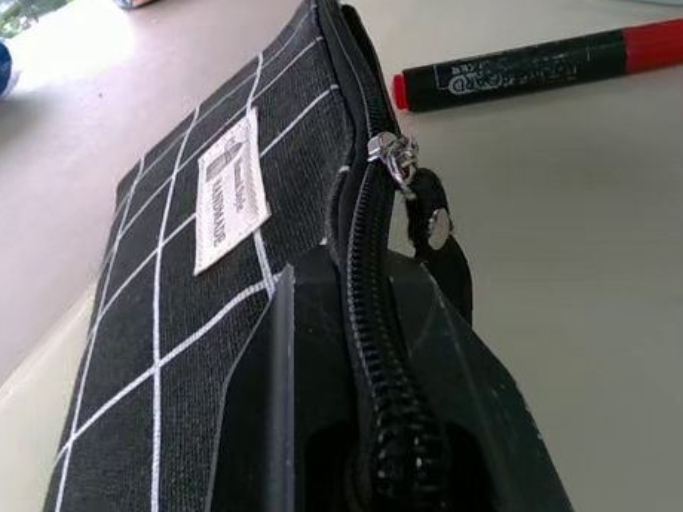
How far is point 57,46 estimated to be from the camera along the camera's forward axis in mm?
510

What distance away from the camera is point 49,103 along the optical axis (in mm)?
402

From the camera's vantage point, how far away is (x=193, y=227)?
0.542ft

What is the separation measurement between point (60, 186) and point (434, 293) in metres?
0.274

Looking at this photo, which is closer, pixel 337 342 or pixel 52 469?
pixel 337 342

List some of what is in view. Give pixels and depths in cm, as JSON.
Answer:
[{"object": "zipper", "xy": [377, 328], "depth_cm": 7.0}]

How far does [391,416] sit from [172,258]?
0.115m

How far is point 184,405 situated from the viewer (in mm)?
122

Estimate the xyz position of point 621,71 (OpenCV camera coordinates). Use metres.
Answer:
(0.110, -0.073, 0.238)

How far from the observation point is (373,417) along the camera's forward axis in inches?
2.48

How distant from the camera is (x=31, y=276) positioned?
0.238 metres

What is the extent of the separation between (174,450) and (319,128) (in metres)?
0.078

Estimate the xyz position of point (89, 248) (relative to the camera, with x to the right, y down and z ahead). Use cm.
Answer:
(-10.7, -0.3, 24.3)

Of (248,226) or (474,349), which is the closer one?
(474,349)

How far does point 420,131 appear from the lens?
247 millimetres

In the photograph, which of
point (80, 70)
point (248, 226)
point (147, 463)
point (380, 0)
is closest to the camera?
point (147, 463)

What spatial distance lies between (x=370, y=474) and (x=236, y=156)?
0.125 metres

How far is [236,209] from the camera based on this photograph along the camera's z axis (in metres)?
0.151
